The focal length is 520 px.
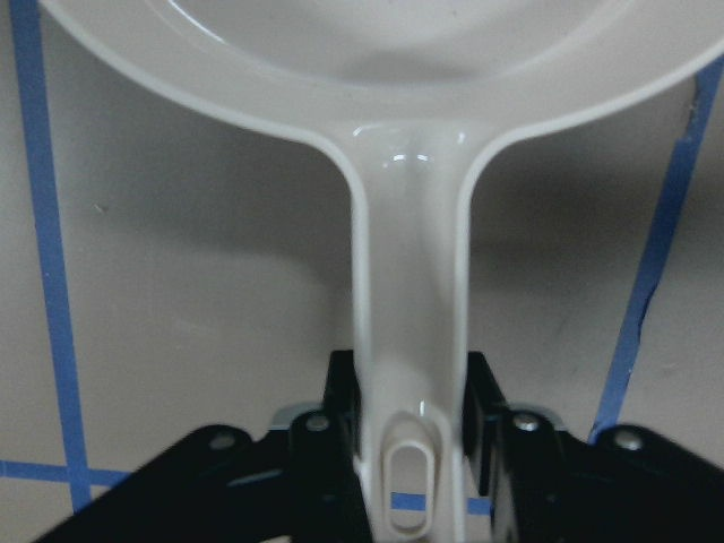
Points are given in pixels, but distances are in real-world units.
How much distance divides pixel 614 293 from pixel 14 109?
240mm

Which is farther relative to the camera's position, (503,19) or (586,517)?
(503,19)

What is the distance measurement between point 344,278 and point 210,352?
0.209 ft

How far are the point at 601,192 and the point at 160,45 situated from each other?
0.530 feet

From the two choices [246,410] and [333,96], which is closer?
[333,96]

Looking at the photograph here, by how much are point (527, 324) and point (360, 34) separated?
127 mm

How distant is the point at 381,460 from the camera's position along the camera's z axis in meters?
0.156

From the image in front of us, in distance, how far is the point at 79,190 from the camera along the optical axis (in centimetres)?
19.9

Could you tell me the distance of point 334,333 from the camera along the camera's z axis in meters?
0.214

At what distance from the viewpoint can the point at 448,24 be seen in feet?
0.549

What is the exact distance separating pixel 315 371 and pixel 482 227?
9.0cm

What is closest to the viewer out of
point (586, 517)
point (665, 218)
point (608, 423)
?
point (586, 517)

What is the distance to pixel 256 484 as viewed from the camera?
0.095 m

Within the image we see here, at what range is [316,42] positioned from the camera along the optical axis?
0.168 metres

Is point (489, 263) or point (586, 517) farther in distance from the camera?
point (489, 263)

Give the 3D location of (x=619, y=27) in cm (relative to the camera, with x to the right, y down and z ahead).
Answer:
(7.7, -7.4, 15.9)

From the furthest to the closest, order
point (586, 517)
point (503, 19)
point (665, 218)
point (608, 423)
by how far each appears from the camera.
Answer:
1. point (608, 423)
2. point (665, 218)
3. point (503, 19)
4. point (586, 517)

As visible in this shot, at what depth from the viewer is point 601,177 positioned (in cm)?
19.9

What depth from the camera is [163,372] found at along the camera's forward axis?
0.218 m

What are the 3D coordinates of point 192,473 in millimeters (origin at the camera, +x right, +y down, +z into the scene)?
(-31, 36, 93)

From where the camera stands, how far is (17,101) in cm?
19.0

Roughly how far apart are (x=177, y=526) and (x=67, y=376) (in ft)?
0.537

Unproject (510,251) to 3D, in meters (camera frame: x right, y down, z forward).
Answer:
(0.057, -0.007, 0.206)
